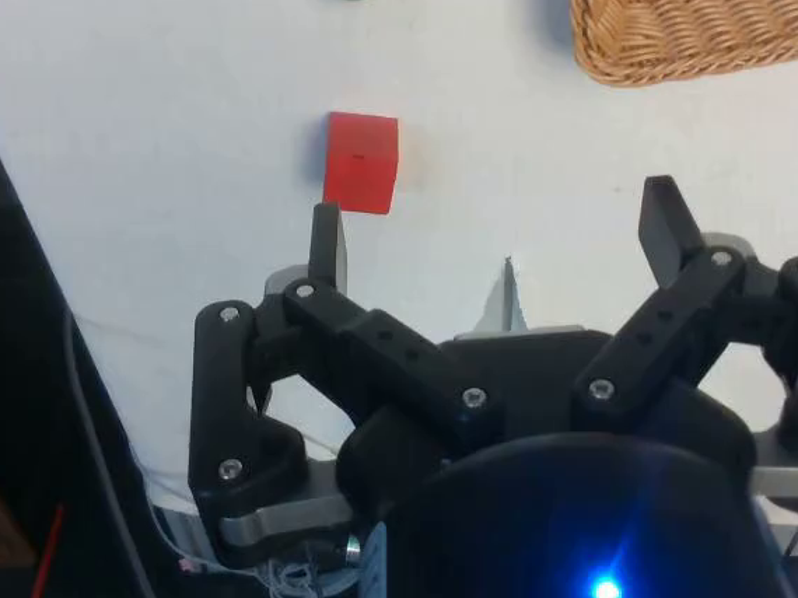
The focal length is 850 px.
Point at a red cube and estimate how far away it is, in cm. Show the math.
Location: (363, 143)
Opposite edges: (358, 211), (365, 116)
Size in the image = sqrt((365 - 358)^2 + (211 - 116)^2) = 95 px
Physical size ≈ 6.7 cm
Distance = focal length * physical size / size in the image = 850 * 6.7 / 95 = 59.9 cm
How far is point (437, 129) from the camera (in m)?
0.61
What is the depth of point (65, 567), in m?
1.12
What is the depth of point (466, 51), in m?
0.57
